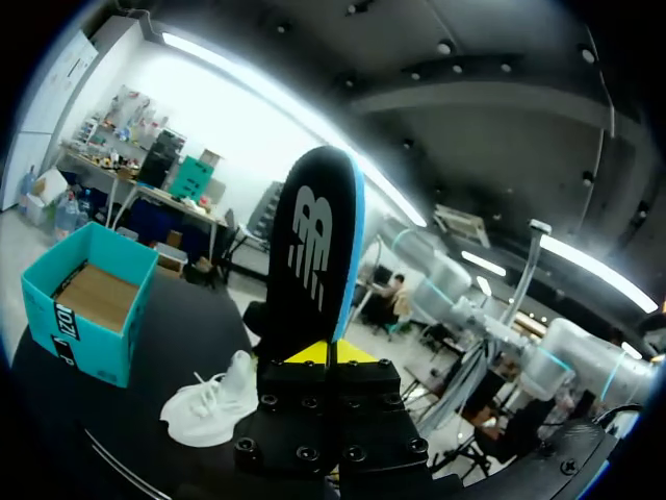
- Camera-to-surface at <254, 198> range?
- roughly 2.94 m
- Camera-to-surface at <480, 186> range?
- roughly 3.16 m
- Camera-to-surface at <213, 229> range?
- roughly 2.32 m
